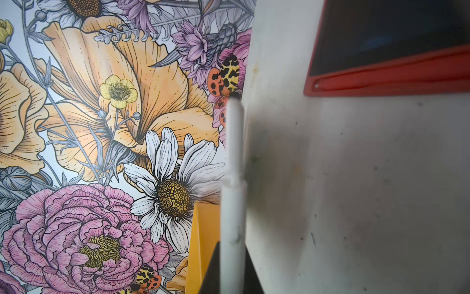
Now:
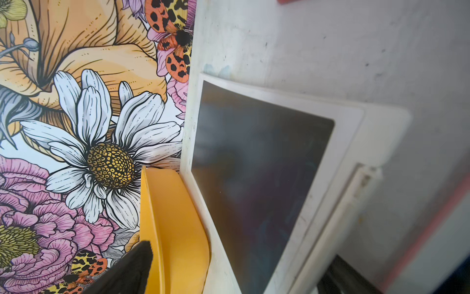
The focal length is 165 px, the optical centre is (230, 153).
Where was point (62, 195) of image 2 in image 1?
[138, 217]
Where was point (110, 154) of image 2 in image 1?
[173, 188]
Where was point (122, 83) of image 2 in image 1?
[187, 135]
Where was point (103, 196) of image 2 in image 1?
[165, 222]
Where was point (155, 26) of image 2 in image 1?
[213, 92]
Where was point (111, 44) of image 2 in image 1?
[182, 109]
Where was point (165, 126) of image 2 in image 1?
[216, 166]
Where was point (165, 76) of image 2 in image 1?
[218, 127]
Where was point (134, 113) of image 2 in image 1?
[193, 156]
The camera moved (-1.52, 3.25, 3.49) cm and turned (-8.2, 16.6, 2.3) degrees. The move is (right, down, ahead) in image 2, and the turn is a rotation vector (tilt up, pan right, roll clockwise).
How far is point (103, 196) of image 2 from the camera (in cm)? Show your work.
Same point in image 1: (165, 222)
Lens distortion: small, but non-square pixels can throw off triangulation
Depth ≈ 35.2 cm
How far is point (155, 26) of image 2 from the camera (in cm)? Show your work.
Same point in image 1: (213, 92)
Lens distortion: small, but non-square pixels can throw off triangulation
Depth ≈ 29.0 cm
